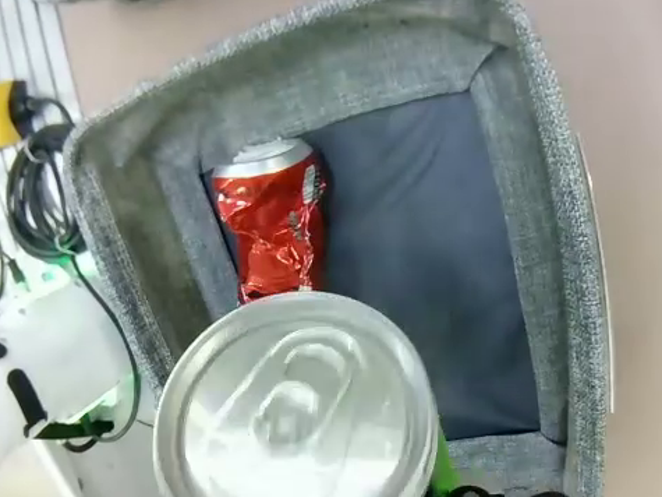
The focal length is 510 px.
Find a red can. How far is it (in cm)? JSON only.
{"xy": [269, 190], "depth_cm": 23.3}
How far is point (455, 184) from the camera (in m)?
0.248
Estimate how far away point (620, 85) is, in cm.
20.6
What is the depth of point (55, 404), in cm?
44.4
